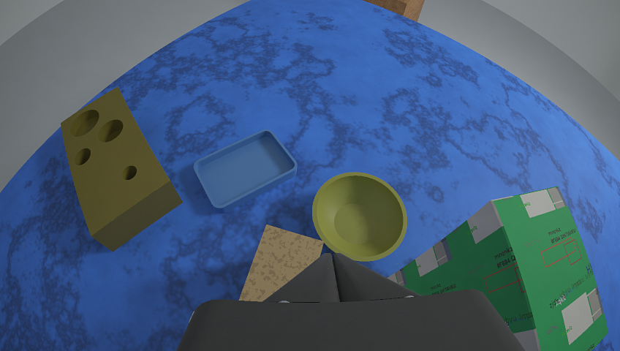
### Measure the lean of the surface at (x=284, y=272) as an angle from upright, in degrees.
90 deg

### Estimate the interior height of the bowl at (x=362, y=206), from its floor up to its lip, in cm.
2.6 centimetres

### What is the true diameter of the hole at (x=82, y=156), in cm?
2.7 centimetres

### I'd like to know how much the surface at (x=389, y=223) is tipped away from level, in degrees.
43 deg

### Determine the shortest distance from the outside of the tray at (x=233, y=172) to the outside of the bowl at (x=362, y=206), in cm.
4.6 centimetres

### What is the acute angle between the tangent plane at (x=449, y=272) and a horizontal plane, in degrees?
90 deg

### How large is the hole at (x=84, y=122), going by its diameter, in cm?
5.2 centimetres

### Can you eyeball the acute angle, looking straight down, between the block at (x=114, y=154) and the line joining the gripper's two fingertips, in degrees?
48 deg

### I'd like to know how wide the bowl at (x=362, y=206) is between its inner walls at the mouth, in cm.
9.7 centimetres

